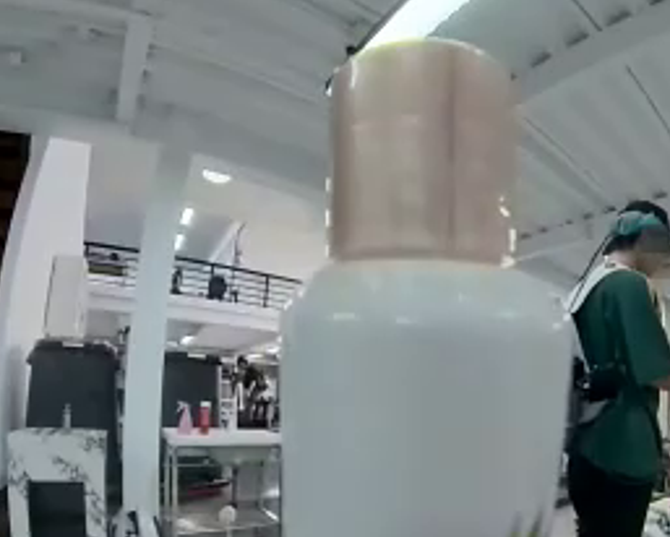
Depth estimate for point x=144, y=457, please. Give it in feet. -> 6.9 ft.
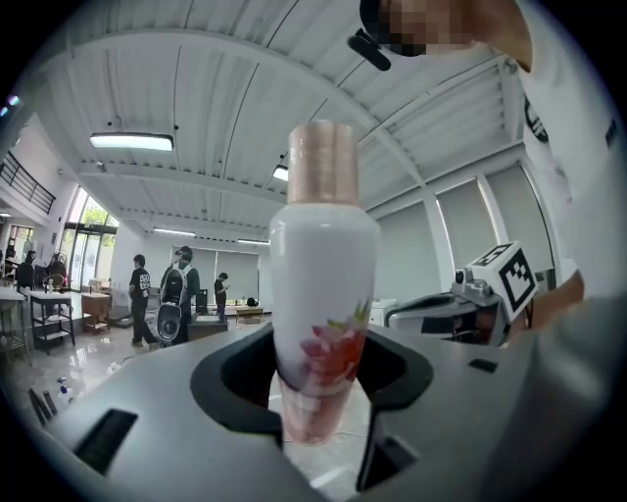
Depth estimate for point x=419, y=225, please. Give it in feet. -> 8.2 ft.
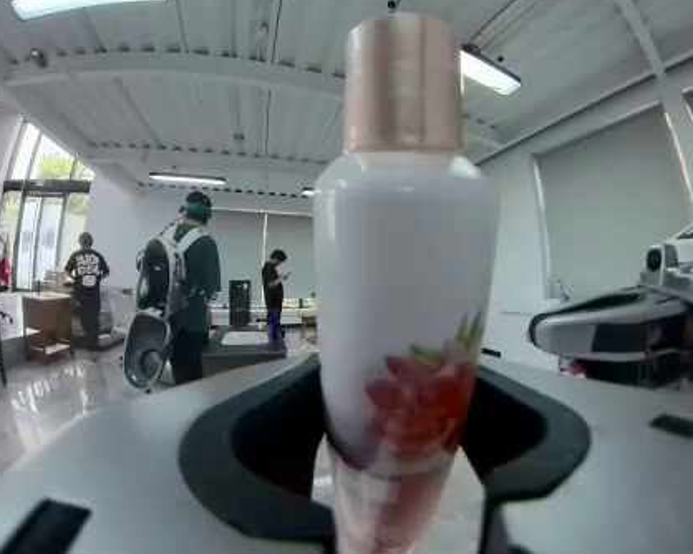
Depth estimate for the tall white flower-printed bottle near x=403, y=291, please. Give it in feet. -> 0.2 ft.
